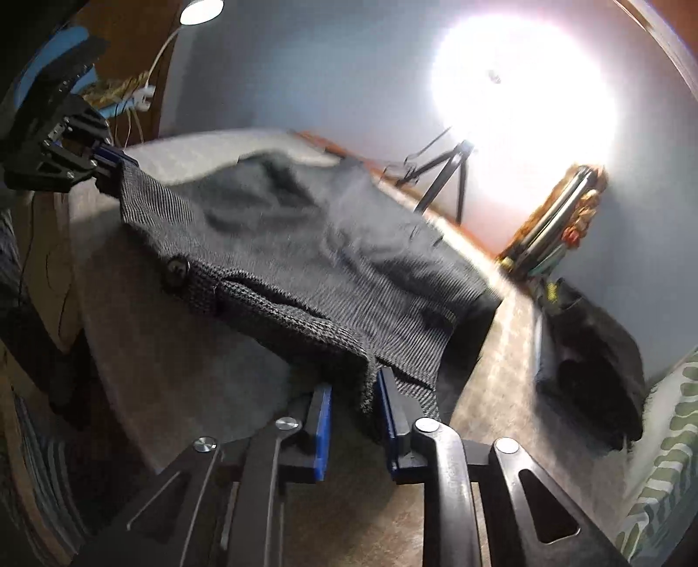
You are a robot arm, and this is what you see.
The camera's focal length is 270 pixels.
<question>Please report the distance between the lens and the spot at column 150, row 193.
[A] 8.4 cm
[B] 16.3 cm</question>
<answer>B</answer>
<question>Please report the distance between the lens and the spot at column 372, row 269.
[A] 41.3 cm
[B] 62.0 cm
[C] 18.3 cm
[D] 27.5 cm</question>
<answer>D</answer>
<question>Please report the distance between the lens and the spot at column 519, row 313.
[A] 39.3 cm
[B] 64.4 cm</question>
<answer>A</answer>
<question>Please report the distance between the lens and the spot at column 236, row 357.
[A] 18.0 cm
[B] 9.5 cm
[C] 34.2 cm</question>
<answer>A</answer>
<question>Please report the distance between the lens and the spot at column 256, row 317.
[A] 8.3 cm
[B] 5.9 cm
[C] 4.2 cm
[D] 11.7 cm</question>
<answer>D</answer>
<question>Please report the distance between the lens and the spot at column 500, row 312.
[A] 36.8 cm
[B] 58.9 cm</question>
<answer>A</answer>
